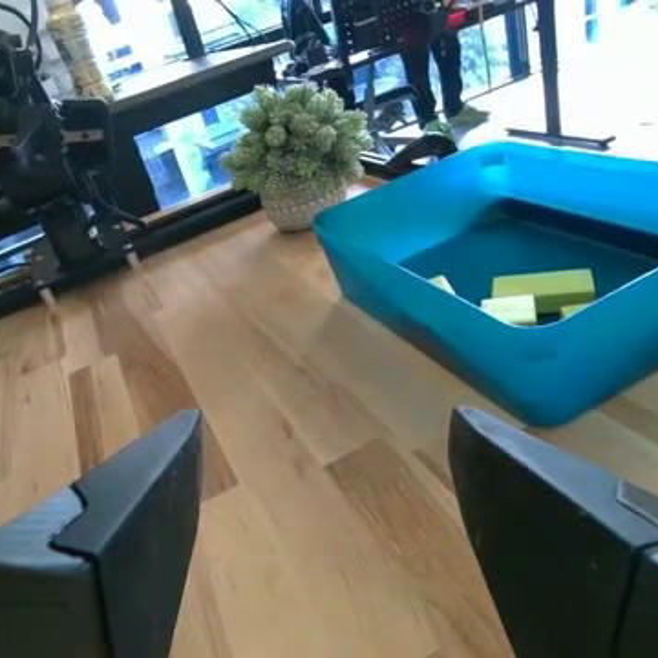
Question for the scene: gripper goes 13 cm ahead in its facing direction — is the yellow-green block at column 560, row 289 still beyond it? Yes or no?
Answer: Yes
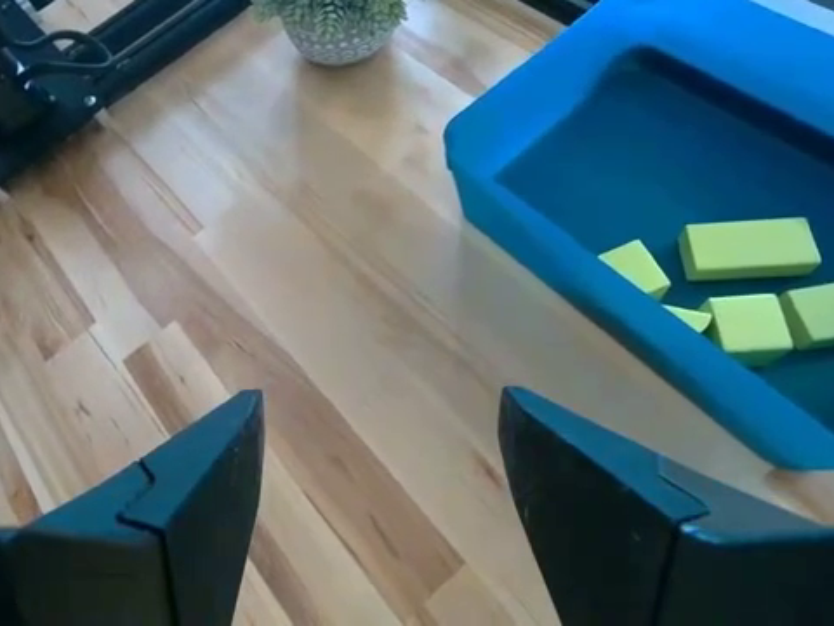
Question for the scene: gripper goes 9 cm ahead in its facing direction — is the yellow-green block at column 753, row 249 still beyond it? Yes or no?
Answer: Yes
